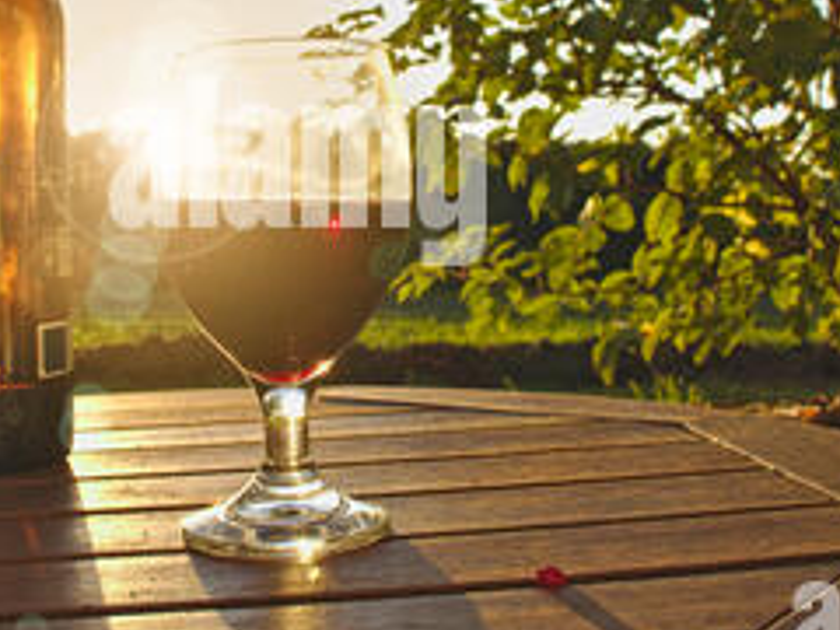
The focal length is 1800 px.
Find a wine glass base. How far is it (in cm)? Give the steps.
Location: (285, 523)
Opposite edges: (183, 526), (386, 519)
Span in the image = sqrt((386 - 183)^2 + (526 - 519)^2) = 203 px
Real span: about 6.8 cm
Distance = focal length * real span / span in the image = 1800 * 6.8 / 203 = 60.3 cm
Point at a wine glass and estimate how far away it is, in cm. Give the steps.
Location: (285, 257)
Opposite edges: (285, 40), (285, 558)
Span in the image = 558 - 40 = 518 px
Real span: about 18.0 cm
Distance = focal length * real span / span in the image = 1800 * 18.0 / 518 = 62.5 cm
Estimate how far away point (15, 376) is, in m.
0.724
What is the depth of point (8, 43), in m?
0.738
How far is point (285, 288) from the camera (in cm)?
62.7
